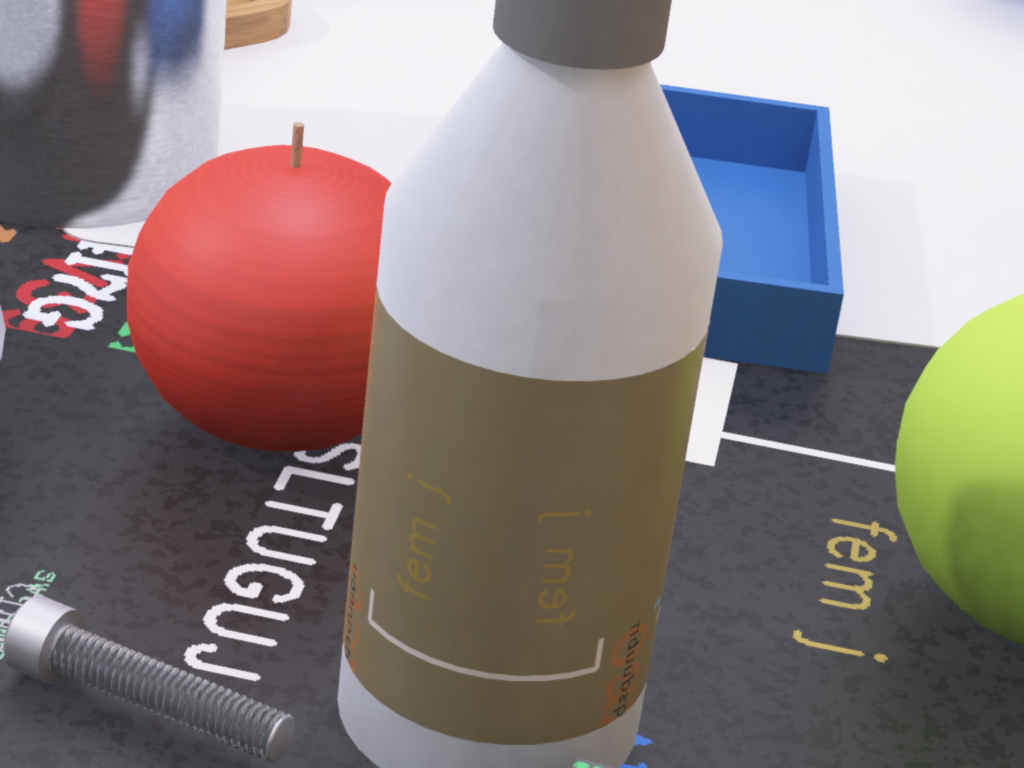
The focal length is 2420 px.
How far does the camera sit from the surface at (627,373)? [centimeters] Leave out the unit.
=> 42.0
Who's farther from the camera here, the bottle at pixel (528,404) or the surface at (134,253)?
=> surface at (134,253)
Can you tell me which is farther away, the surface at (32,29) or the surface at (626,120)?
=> surface at (32,29)
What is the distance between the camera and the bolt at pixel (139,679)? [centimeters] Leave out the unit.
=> 46.8
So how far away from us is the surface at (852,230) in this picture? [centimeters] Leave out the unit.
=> 70.0
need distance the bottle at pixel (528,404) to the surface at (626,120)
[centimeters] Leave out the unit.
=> 5.2
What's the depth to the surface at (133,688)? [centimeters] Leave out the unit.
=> 46.8
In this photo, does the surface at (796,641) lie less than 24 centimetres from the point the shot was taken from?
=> no
